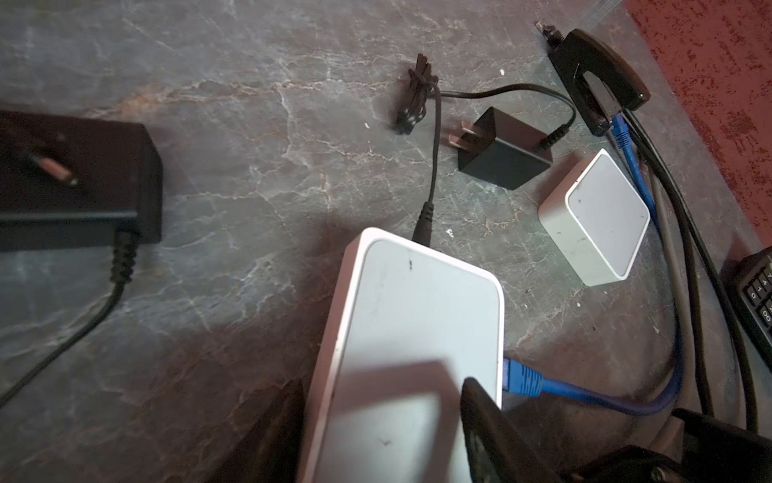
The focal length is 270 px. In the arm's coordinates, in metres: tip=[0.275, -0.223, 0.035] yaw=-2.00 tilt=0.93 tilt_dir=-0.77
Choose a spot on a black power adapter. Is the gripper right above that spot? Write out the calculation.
Black power adapter: pixel (119, 193)
Spot straight below the gripper: (380, 396)
Error right in the picture ≈ -0.088 m
Error up in the picture ≈ 0.057 m
Picture right, in the arm's axes = (cos(yaw), sin(yaw)) = (cos(-2.00), sin(-2.00)) = (-0.416, -0.909)
Picture up, in the arm's axes = (-sin(yaw), cos(yaw)) = (0.909, -0.416)
Move = error right * picture right + error up * picture up = -0.088 * (-0.416, -0.909) + 0.057 * (0.909, -0.416) = (0.088, 0.056) m
Target = tip + move = (0.275, -0.223) + (0.088, 0.056) = (0.363, -0.167) m
Distance to move = sqrt(0.088^2 + 0.056^2) = 0.104 m
Lined up (within 0.02 m)? 0.104 >= 0.02, so no
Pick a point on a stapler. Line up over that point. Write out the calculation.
Stapler: pixel (577, 54)
Spot straight below the gripper: (380, 396)
Error right in the picture ≈ 0.227 m
Error up in the picture ≈ 0.285 m
Picture right, in the arm's axes = (cos(yaw), sin(yaw)) = (cos(-2.00), sin(-2.00)) = (-0.416, -0.909)
Picture up, in the arm's axes = (-sin(yaw), cos(yaw)) = (0.909, -0.416)
Move = error right * picture right + error up * picture up = 0.227 * (-0.416, -0.909) + 0.285 * (0.909, -0.416) = (0.165, -0.325) m
Target = tip + move = (0.275, -0.223) + (0.165, -0.325) = (0.440, -0.548) m
Distance to move = sqrt(0.165^2 + (-0.325)^2) = 0.364 m
Lined up before moving (within 0.02 m)? 0.364 >= 0.02, so no
